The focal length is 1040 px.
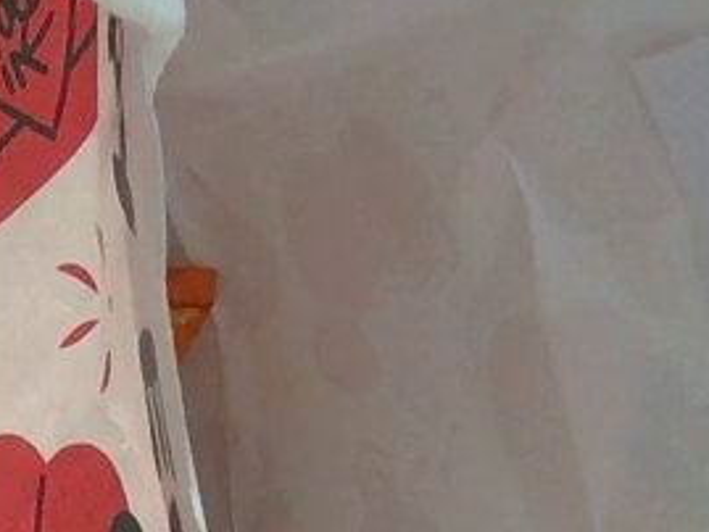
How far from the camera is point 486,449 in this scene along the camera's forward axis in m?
0.240

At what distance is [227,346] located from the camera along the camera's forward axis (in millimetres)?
314

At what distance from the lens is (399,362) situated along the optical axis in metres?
0.258

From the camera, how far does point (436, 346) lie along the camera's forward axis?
0.811ft

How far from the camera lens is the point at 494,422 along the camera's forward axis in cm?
23.7
